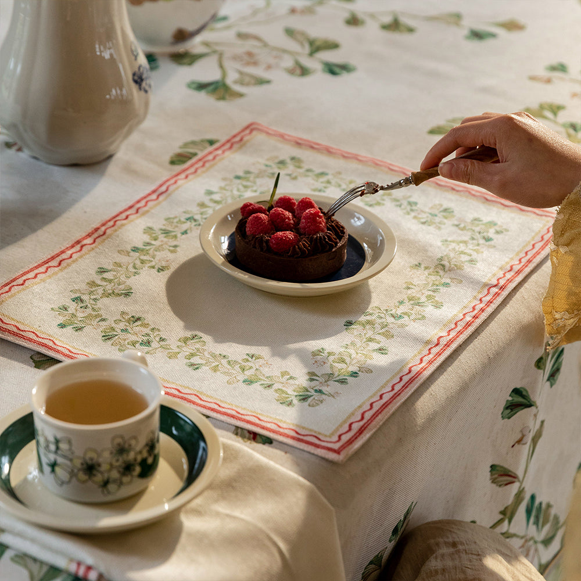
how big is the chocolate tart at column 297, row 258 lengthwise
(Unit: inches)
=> 3
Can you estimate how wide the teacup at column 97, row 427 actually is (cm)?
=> 8
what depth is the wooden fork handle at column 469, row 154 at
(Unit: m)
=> 0.85
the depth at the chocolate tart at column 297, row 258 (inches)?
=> 31
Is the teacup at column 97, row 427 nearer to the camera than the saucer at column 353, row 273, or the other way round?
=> teacup
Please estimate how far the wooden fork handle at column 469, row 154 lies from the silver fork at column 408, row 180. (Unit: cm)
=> 5
